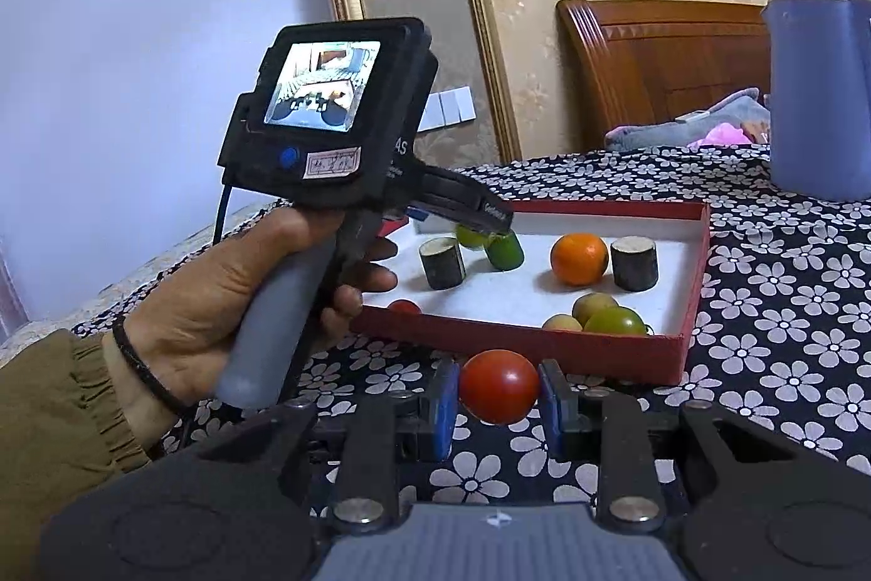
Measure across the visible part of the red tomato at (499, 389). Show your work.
Actual span: about 2.3 cm
Opposite edges: (499, 349), (499, 424)
Apparent span = 424 - 349 = 75 px
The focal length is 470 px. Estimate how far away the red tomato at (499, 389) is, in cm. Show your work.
Distance from the camera = focal length * actual span / apparent span = 470 * 2.3 / 75 = 14.4 cm
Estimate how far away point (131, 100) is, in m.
0.846
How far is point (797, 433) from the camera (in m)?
0.170
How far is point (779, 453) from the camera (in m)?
0.065
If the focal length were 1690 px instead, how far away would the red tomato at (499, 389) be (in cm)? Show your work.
Distance from the camera = focal length * actual span / apparent span = 1690 * 2.3 / 75 = 51.8 cm
